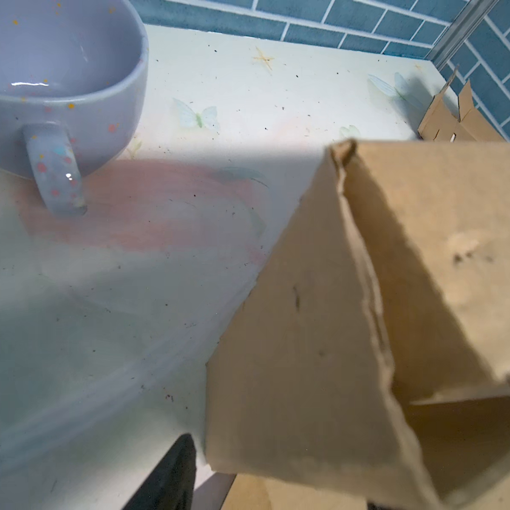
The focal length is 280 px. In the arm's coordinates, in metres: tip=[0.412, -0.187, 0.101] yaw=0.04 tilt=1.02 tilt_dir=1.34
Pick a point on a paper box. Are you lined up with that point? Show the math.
Paper box: at (446, 252)
Where the gripper would land if it went straight down: (221, 445)
Offset right in the picture ≈ 0.005 m
Offset up in the picture ≈ 0.029 m
Picture right, in the arm's axes = (cos(yaw), sin(yaw)) = (cos(0.04), sin(0.04)) = (0.999, 0.040)
Picture up, in the arm's axes = (-sin(yaw), cos(yaw)) = (-0.040, 0.999)
Move = offset right × picture right + offset up × picture up = 0.005 × (0.999, 0.040) + 0.029 × (-0.040, 0.999) = (0.004, 0.029) m
New position = tip + move = (0.412, -0.187) + (0.004, 0.029) = (0.416, -0.158) m
Length of the move = √(0.004² + 0.029²) = 0.029 m
Lined up (within 0.02 m)? 0.029 ≥ 0.02, so no
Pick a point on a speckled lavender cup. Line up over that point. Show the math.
Speckled lavender cup: at (24, 77)
Where the gripper would land if it went straight down: (221, 445)
Offset right in the picture ≈ -0.150 m
Offset up in the picture ≈ 0.205 m
Picture right, in the arm's axes = (cos(yaw), sin(yaw)) = (cos(0.04), sin(0.04)) = (0.999, 0.040)
Picture up, in the arm's axes = (-sin(yaw), cos(yaw)) = (-0.040, 0.999)
Move = offset right × picture right + offset up × picture up = -0.150 × (0.999, 0.040) + 0.205 × (-0.040, 0.999) = (-0.158, 0.199) m
New position = tip + move = (0.412, -0.187) + (-0.158, 0.199) = (0.254, 0.012) m
Length of the move = √((-0.158)² + 0.199²) = 0.254 m
Already lined up (within 0.02 m)? 0.254 ≥ 0.02, so no
